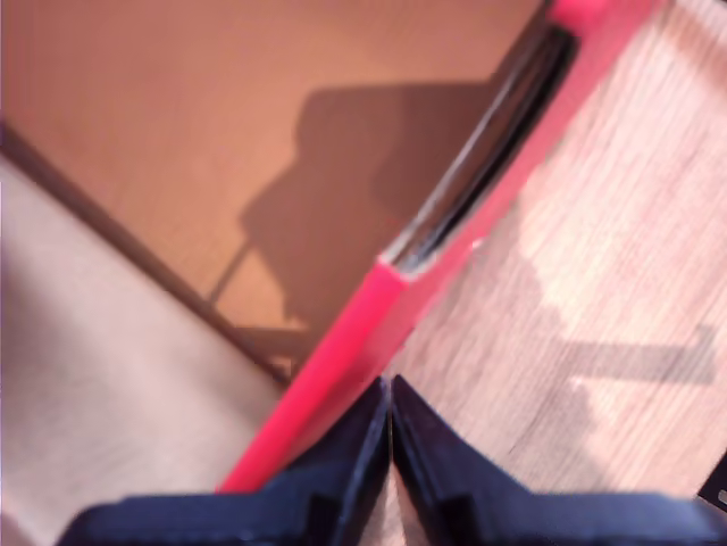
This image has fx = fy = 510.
Where along the depth axis is the spot at pixel (403, 22), counting from the camera in inches?
Answer: 7.4 inches
Tell me how far into the scene the spot at pixel (668, 39) sits, measured from the camera. In inches, please.
Answer: 6.8 inches
Depth reading at the spot at pixel (210, 385) in inches?
Answer: 7.9 inches
Now find how far the spot at pixel (668, 39) is from the spot at pixel (397, 390). In inches, please.
Answer: 6.0 inches
Which one is closer up, the spot at pixel (370, 446) or the spot at pixel (397, 390)?
Answer: the spot at pixel (370, 446)
Kindly provide the distance between the spot at pixel (403, 22) and the spot at pixel (298, 195). In inches, please.
Answer: 2.9 inches
Find the depth of the spot at pixel (189, 137). In inches, please.
Answer: 8.2 inches
